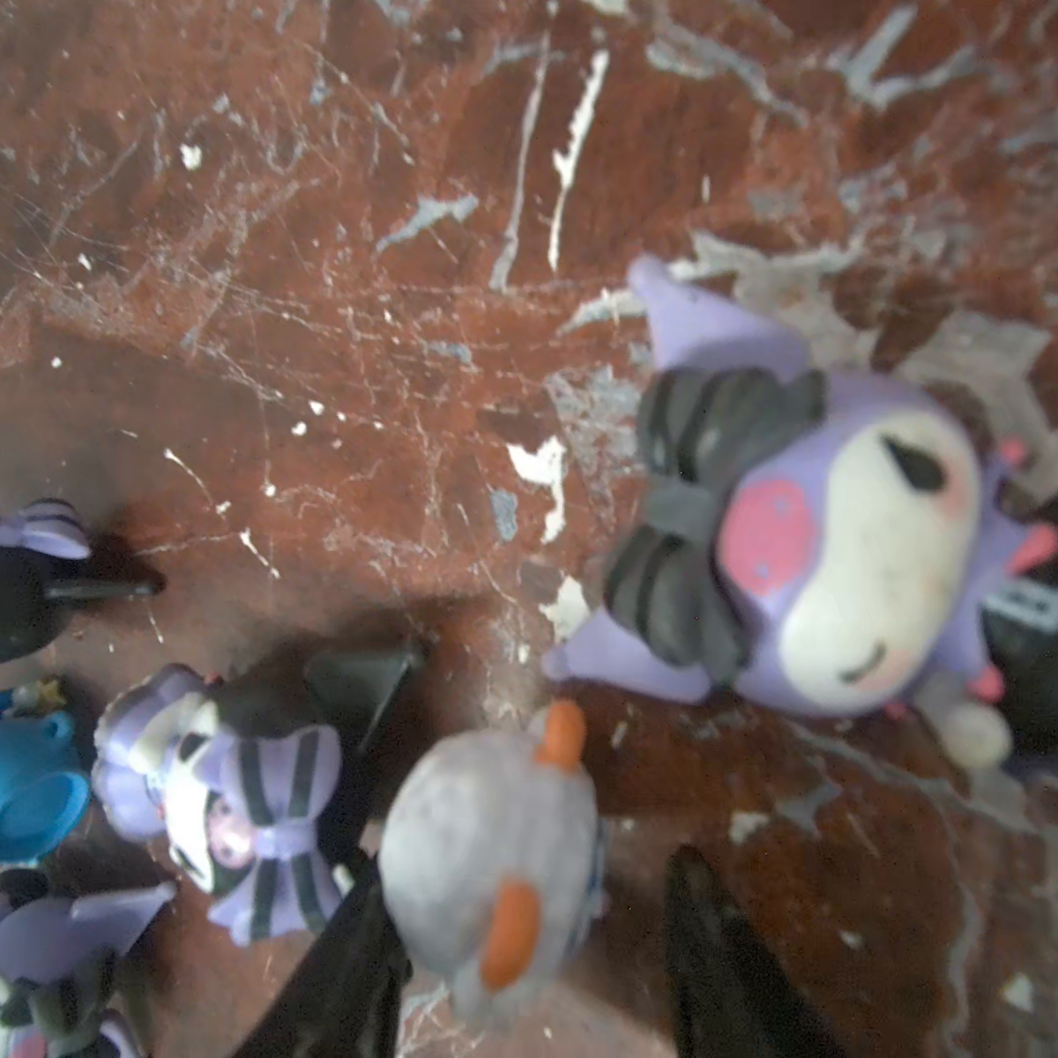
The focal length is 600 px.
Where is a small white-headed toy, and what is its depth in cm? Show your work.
Location: (494, 831)
Endpoints: (384, 886), (604, 847)
Apparent span = √((604 − 384)² + (886 − 847)²) = 223 px
Actual span ≈ 2.7 cm
Depth = focal length × actual span / apparent span = 600 × 2.7 / 223 = 7.3 cm
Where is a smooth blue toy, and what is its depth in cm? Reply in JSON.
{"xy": [6, 791], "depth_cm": 13.5}
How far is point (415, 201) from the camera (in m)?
0.111
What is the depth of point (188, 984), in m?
0.145
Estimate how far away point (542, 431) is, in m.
0.103
